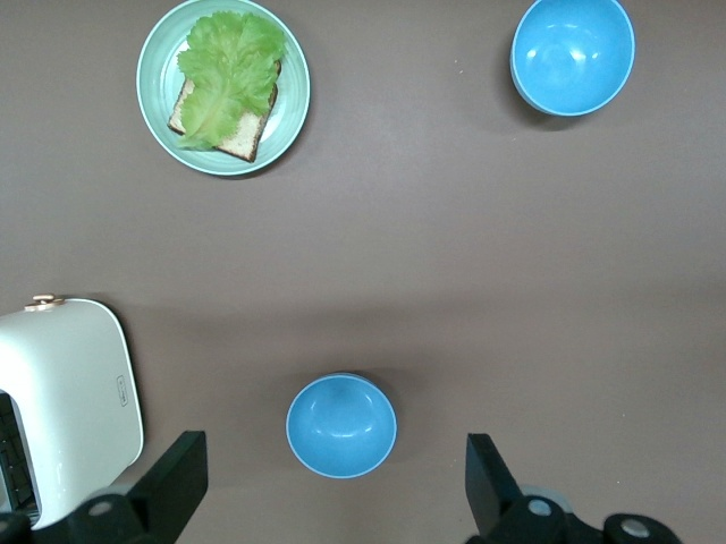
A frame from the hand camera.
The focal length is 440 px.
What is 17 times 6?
17 times 6 is 102.
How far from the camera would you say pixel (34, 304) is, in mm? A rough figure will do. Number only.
528
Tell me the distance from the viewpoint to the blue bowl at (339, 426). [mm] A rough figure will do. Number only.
577
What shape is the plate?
Round.
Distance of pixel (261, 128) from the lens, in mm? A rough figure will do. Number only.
522
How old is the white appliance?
Can't tell from the photo.
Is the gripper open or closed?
The gripper is open, with its two black fingers far apart.
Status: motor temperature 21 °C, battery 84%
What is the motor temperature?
The motor temperature is 21 °C.
